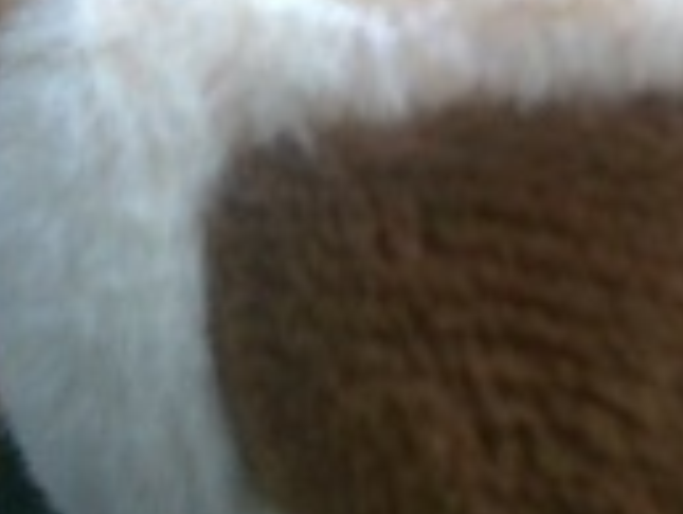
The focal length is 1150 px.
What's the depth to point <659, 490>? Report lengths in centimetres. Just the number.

4.7

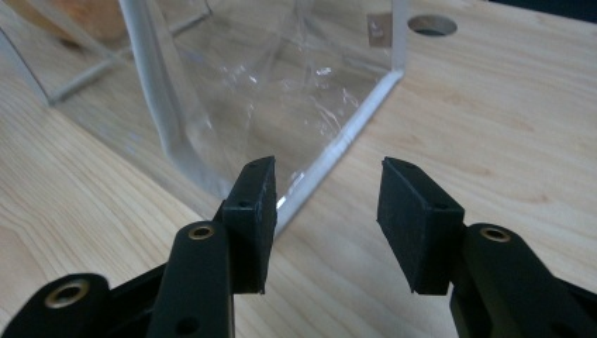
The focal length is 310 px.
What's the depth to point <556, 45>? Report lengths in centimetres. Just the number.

28.3

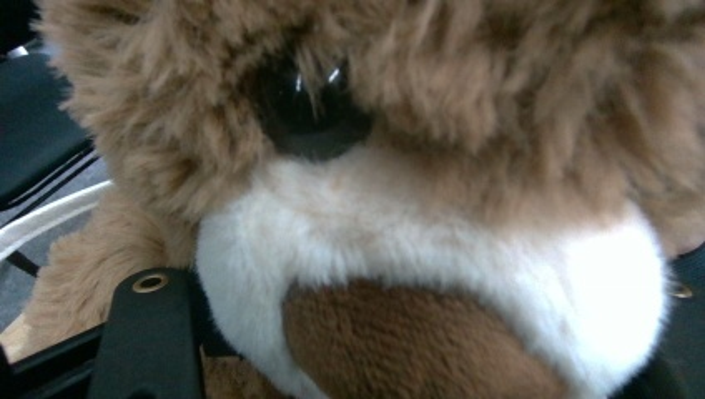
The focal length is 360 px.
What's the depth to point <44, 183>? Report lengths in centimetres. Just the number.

67.4

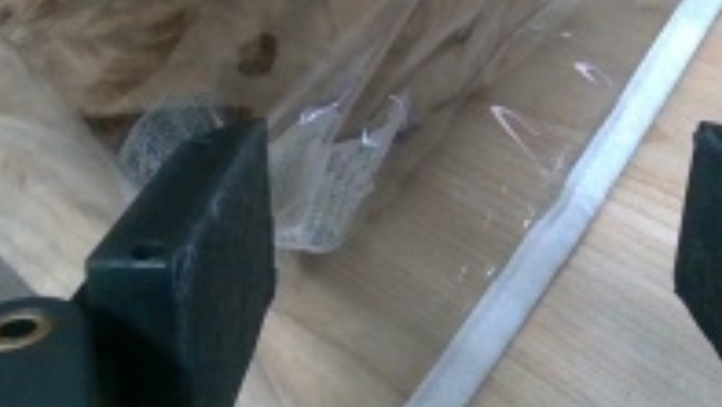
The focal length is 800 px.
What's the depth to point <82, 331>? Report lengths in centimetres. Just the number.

6.6

